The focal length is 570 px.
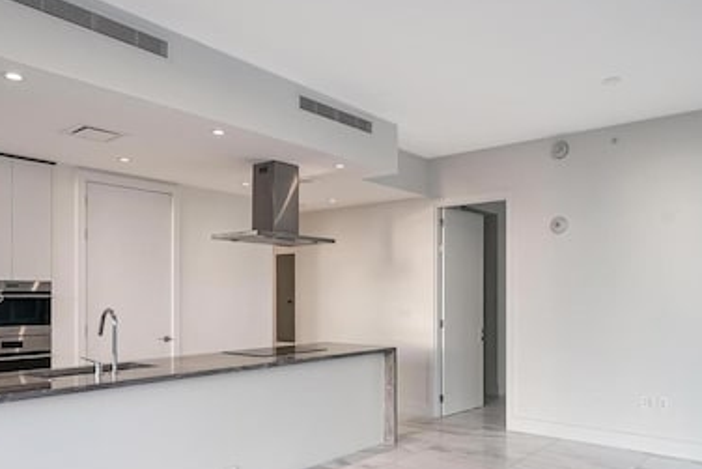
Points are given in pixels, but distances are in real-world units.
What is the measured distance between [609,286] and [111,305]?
454 cm

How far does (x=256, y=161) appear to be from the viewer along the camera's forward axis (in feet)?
15.5

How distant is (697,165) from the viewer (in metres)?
4.83

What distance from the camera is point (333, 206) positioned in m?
7.33

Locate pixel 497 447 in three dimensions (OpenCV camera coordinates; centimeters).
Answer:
(134, 195, 500)

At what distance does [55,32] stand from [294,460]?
3140 mm

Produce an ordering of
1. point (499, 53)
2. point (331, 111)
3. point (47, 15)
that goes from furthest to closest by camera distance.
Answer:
point (331, 111), point (499, 53), point (47, 15)

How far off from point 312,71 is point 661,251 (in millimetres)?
3352

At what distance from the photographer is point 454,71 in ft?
13.5

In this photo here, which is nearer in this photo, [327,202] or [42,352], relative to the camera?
[42,352]

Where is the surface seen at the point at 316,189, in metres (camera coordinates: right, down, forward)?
(-0.36, -0.45, 6.06)

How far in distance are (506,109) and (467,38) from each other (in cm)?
144

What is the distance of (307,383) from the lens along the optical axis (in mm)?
4371

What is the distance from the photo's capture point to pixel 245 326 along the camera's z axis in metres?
6.29

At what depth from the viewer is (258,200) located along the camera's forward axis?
479 centimetres

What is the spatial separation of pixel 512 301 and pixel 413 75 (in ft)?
8.94

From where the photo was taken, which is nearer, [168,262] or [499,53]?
[499,53]

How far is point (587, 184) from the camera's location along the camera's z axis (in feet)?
17.8

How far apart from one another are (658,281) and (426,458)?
2556 mm

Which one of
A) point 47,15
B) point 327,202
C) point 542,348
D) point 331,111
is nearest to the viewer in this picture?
point 47,15

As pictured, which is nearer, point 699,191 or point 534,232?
point 699,191

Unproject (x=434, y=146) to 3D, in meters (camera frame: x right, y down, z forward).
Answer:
(0.87, -0.89, 6.09)

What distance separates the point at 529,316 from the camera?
5.68 meters
